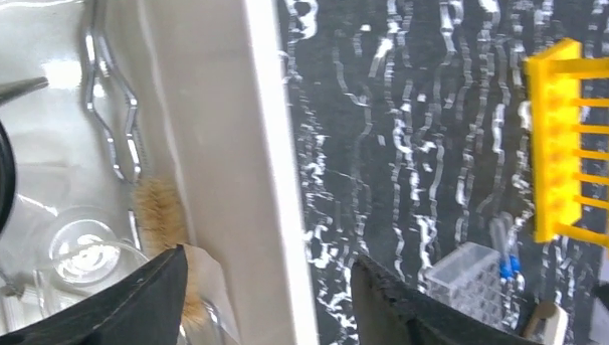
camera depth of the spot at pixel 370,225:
16.0 inches
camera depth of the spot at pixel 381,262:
16.6 inches
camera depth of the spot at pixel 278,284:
7.2 inches
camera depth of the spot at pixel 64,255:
10.2 inches
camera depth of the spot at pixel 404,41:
15.4 inches
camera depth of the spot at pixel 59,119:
9.6 inches
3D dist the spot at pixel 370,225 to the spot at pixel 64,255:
10.1 inches
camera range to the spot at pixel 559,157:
21.2 inches
